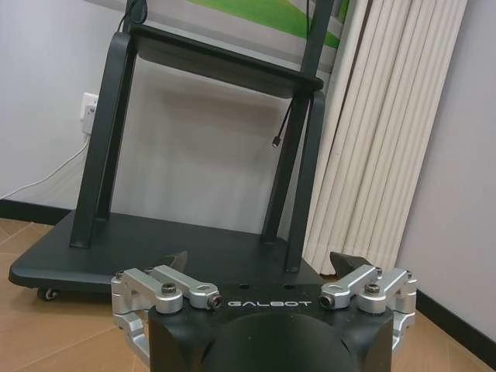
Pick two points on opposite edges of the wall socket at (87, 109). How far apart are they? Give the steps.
Actual size ≈ 12.0 cm
Endpoints: (83, 131), (91, 94)
Size in pixels = √((91 - 83)² + (131 - 94)²) = 38 px
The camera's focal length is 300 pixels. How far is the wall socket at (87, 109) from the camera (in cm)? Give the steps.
Distance from the camera = focal length · actual size / size in pixels = 300 · 12.0 / 38 = 94.7 cm
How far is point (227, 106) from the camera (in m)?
1.007
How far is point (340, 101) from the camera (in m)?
0.939
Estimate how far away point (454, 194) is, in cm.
92.3
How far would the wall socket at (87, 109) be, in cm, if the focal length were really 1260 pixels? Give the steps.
Distance from the camera = focal length · actual size / size in pixels = 1260 · 12.0 / 38 = 397.9 cm
